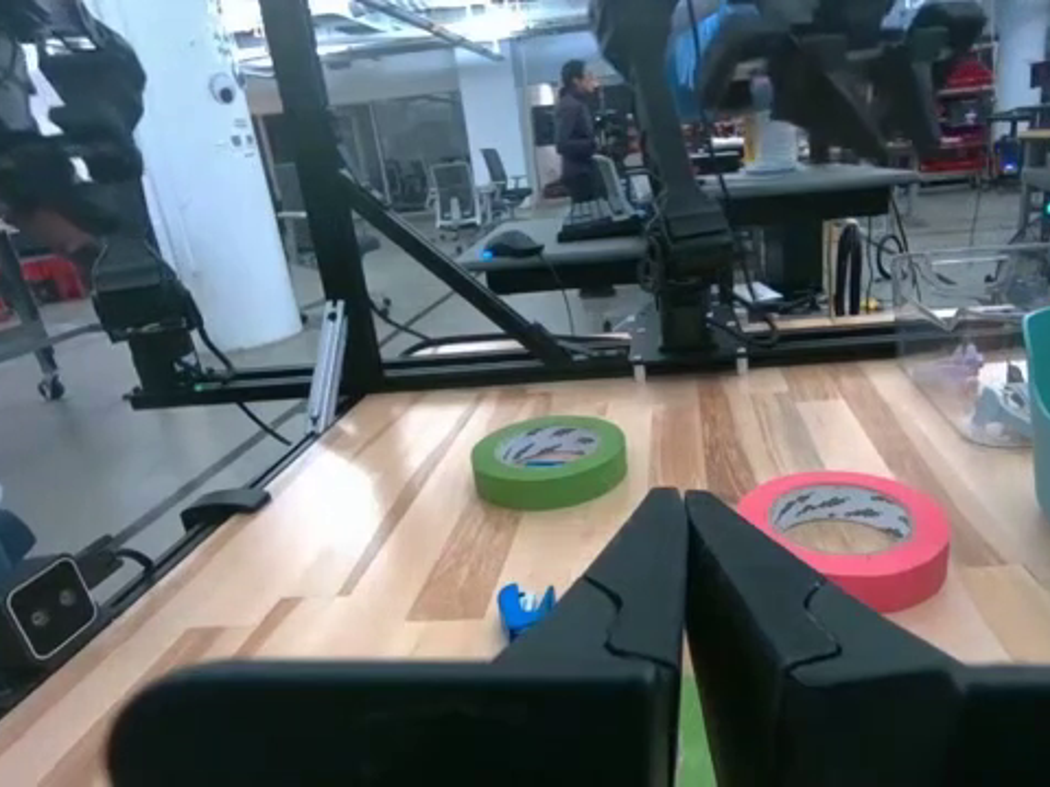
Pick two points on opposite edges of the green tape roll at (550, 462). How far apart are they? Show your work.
True size ≈ 11.1 cm
Edge pixels: (475, 473), (625, 452)
Size in the image = √((625 - 475)² + (473 - 452)²) = 151 px
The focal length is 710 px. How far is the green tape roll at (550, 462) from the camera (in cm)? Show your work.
Distance from the camera = focal length × true size / size in the image = 710 × 11.1 / 151 = 52.2 cm
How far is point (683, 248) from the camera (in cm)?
70.2
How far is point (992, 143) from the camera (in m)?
4.412
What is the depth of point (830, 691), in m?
0.051
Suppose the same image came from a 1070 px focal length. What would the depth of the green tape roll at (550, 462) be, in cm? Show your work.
Distance from the camera = focal length × true size / size in the image = 1070 × 11.1 / 151 = 78.7 cm
